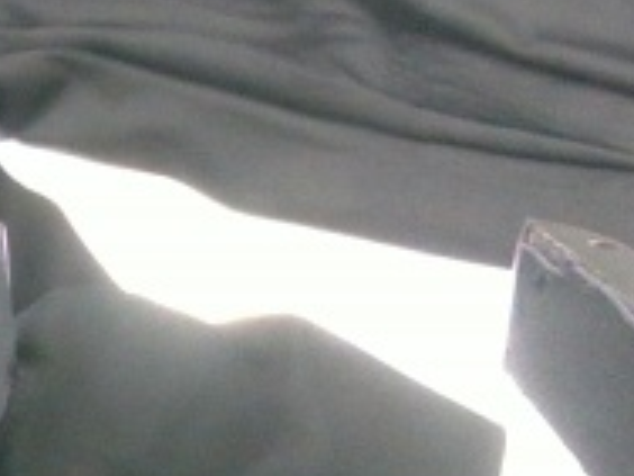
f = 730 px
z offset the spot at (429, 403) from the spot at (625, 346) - 3.0 inches
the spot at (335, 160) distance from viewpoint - 8.0 inches
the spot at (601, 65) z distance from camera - 10.0 inches
